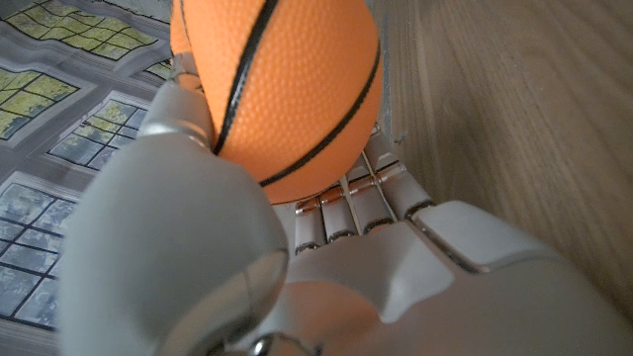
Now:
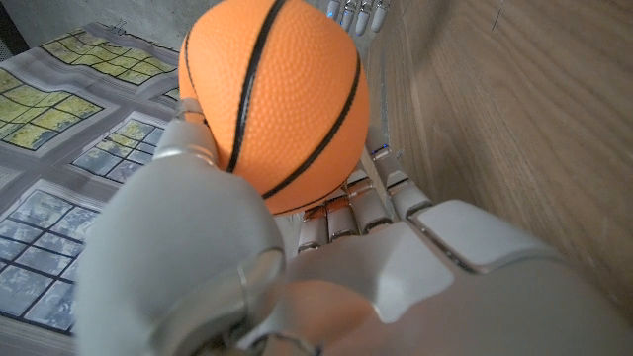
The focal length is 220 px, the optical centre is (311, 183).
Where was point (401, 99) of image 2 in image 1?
[405, 69]
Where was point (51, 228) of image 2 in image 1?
[33, 224]
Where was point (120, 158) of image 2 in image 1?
[101, 145]
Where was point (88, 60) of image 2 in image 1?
[58, 34]
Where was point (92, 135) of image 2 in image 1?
[69, 120]
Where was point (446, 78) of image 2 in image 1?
[461, 43]
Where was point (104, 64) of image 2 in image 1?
[76, 37]
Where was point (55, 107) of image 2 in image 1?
[25, 89]
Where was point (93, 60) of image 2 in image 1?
[64, 33]
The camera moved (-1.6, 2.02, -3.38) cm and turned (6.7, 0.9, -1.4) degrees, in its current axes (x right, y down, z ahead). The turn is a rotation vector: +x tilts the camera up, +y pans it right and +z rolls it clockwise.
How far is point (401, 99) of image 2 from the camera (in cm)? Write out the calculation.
Same point in image 1: (405, 69)
Lens distortion: small, but non-square pixels can throw off triangulation
Depth by eye ~ 38.9 cm
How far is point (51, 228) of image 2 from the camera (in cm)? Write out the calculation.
Same point in image 1: (33, 224)
Lens distortion: small
Corrected for the turn = (33, 224) rotated by (-6.7, -0.9, 1.4) degrees = (15, 245)
Shift in x = 15 - 51 = -36 px
Pixels from centre = 15 - 311 = -296 px
Depth = (focal length * move right - pixels from centre * move ahead) / shift = (220 * (-1.6) - (-296) * (-3.38)) / (-36) = (-352 - 1000.48) / (-36) = -1352.48 / (-36) = 37.6 cm
